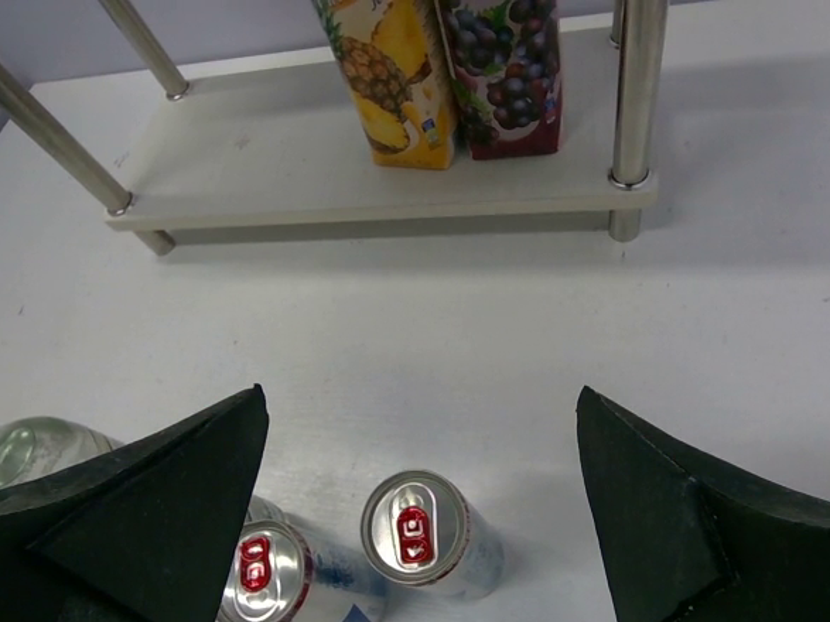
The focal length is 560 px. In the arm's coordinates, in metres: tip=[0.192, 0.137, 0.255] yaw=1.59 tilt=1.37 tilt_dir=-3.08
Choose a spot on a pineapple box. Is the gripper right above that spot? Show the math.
Pineapple box: pixel (385, 41)
Spot straight below the gripper: (524, 542)
Offset right in the image ≈ -0.050 m
Offset up in the image ≈ 0.283 m
Image right, in the arm's axes = (cos(yaw), sin(yaw)) = (cos(1.59), sin(1.59)) = (-0.019, 1.000)
Image up, in the arm's axes = (-sin(yaw), cos(yaw)) = (-1.000, -0.019)
Move = offset right · image right + offset up · image up = -0.050 · (-0.019, 1.000) + 0.283 · (-1.000, -0.019) = (-0.282, -0.055) m
Target = tip + move = (0.192, 0.137) + (-0.282, -0.055) = (-0.090, 0.082) m
Length of the move = √((-0.282)² + (-0.055)²) = 0.287 m
Lined up (within 0.02 m)? 0.287 ≥ 0.02, so no
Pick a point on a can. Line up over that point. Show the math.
Can: pixel (424, 537)
Spot straight below the gripper: (524, 542)
Offset right in the image ≈ -0.031 m
Offset up in the image ≈ -0.014 m
Image right, in the arm's axes = (cos(yaw), sin(yaw)) = (cos(1.59), sin(1.59)) = (-0.019, 1.000)
Image up, in the arm's axes = (-sin(yaw), cos(yaw)) = (-1.000, -0.019)
Move = offset right · image right + offset up · image up = -0.031 · (-0.019, 1.000) + (-0.014) · (-1.000, -0.019) = (0.015, -0.031) m
Target = tip + move = (0.192, 0.137) + (0.015, -0.031) = (0.207, 0.106) m
Length of the move = √(0.015² + (-0.031)²) = 0.034 m
Already lined up (within 0.02 m)? 0.034 ≥ 0.02, so no
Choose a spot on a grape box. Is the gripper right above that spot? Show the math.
Grape box: pixel (501, 43)
Spot straight below the gripper: (524, 542)
Offset right in the image ≈ 0.023 m (measured in the arm's xy plane; from this camera angle, the point appears left of the landing spot)
Offset up in the image ≈ 0.278 m
Image right, in the arm's axes = (cos(yaw), sin(yaw)) = (cos(1.59), sin(1.59)) = (-0.019, 1.000)
Image up, in the arm's axes = (-sin(yaw), cos(yaw)) = (-1.000, -0.019)
Move = offset right · image right + offset up · image up = 0.023 · (-0.019, 1.000) + 0.278 · (-1.000, -0.019) = (-0.278, 0.018) m
Target = tip + move = (0.192, 0.137) + (-0.278, 0.018) = (-0.086, 0.155) m
Length of the move = √((-0.278)² + 0.018²) = 0.279 m
Lined up (within 0.02 m)? 0.279 ≥ 0.02, so no
